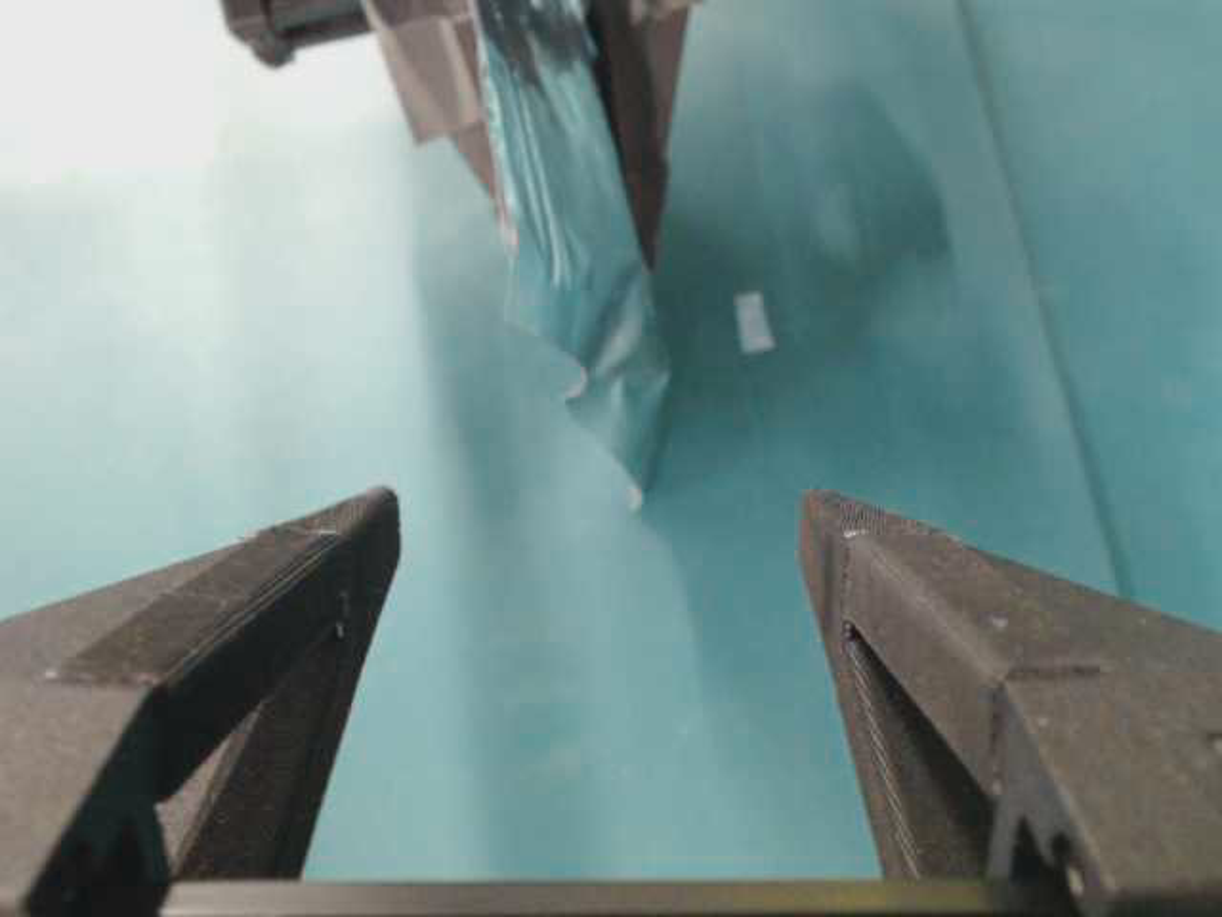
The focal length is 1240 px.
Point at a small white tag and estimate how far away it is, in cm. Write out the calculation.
Position in the image: (755, 321)
Edges: (744, 291), (760, 354)
Span in pixels = sqrt((760 - 744)**2 + (354 - 291)**2) = 65 px
Actual span ~ 2.1 cm
Depth = focal length * actual span / span in pixels = 1240 * 2.1 / 65 = 40.1 cm
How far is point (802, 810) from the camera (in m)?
0.34
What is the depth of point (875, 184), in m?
0.39
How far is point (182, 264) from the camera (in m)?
0.39
